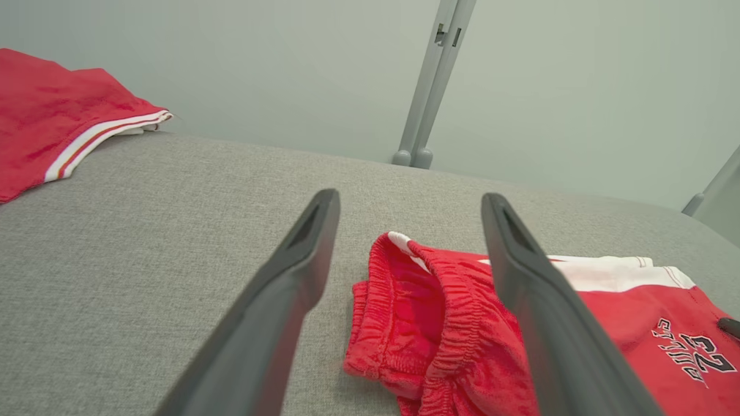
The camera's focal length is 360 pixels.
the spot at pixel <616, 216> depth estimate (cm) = 44.6
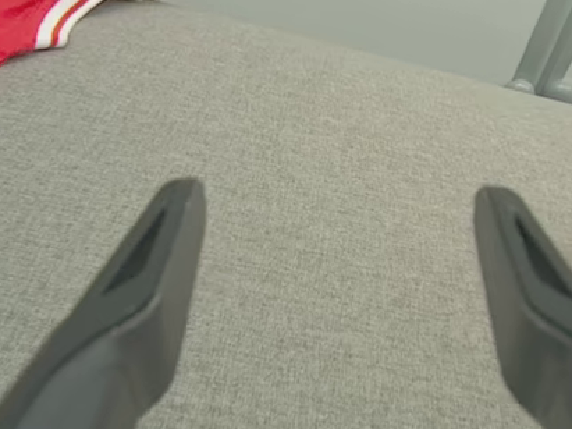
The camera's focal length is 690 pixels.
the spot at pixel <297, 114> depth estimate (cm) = 34.3
